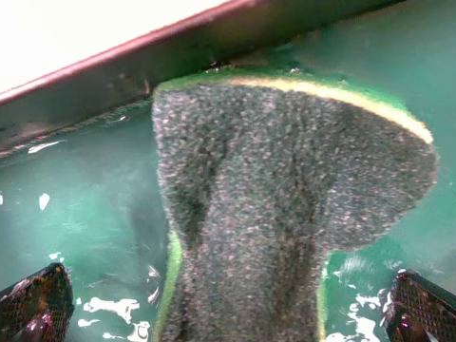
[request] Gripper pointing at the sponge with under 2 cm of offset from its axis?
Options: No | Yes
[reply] No
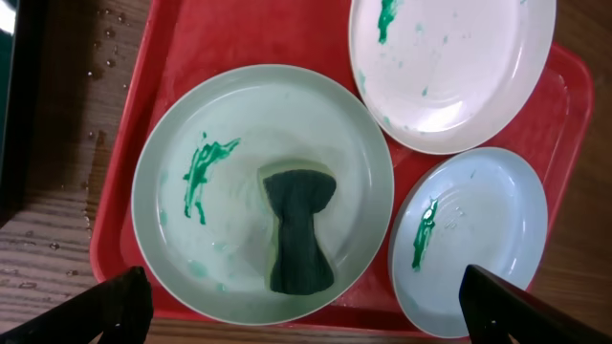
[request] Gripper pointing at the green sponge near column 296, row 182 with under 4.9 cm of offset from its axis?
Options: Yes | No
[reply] Yes
